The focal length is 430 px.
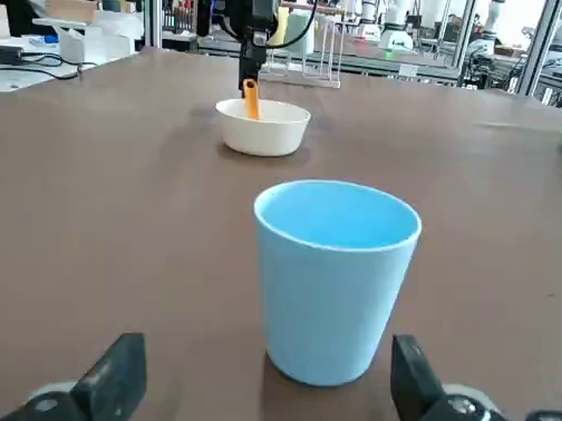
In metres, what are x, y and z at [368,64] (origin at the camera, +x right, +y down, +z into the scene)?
(0.415, -0.694, 2.017)

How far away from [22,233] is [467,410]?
318 mm

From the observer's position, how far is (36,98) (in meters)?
0.665

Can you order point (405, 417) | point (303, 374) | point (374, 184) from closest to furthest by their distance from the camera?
1. point (405, 417)
2. point (303, 374)
3. point (374, 184)

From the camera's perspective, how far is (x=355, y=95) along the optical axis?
3.262 ft

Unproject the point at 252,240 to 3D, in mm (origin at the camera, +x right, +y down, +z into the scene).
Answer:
(-22, 23, 340)

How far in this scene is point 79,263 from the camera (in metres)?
0.290

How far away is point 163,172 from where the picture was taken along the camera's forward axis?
17.61 inches

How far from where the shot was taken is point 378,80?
1262mm

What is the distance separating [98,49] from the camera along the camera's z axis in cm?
106.4

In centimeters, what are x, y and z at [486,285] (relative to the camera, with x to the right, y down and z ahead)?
(15.2, 5.6, 31.5)

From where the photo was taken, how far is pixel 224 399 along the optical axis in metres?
0.204

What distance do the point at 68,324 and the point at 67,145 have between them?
0.313 m

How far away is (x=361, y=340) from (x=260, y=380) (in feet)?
0.183

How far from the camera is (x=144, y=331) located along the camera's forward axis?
0.783 feet

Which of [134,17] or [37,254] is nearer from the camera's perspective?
[37,254]

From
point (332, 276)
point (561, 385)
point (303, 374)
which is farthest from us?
point (561, 385)

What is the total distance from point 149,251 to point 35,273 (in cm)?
7.2

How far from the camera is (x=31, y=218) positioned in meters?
0.336

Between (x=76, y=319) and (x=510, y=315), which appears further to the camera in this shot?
(x=510, y=315)

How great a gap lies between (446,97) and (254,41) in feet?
2.280

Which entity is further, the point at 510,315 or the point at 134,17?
the point at 134,17

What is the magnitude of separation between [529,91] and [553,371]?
1376 mm
